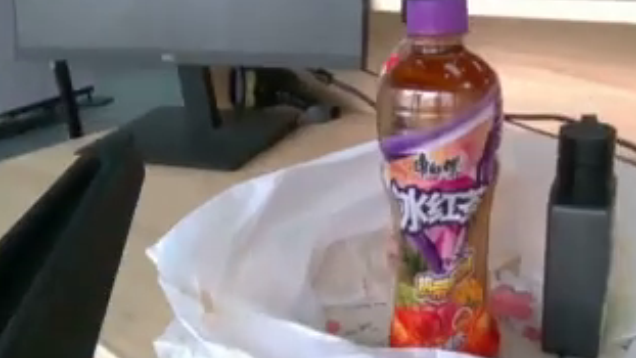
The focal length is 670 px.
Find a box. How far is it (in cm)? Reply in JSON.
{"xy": [583, 240], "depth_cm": 38.4}
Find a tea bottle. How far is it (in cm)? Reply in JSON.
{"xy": [442, 191], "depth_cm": 33.2}
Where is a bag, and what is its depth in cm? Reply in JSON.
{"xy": [297, 293], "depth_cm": 48.5}
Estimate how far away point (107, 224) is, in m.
0.10
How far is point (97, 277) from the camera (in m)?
0.10
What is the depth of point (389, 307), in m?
0.48
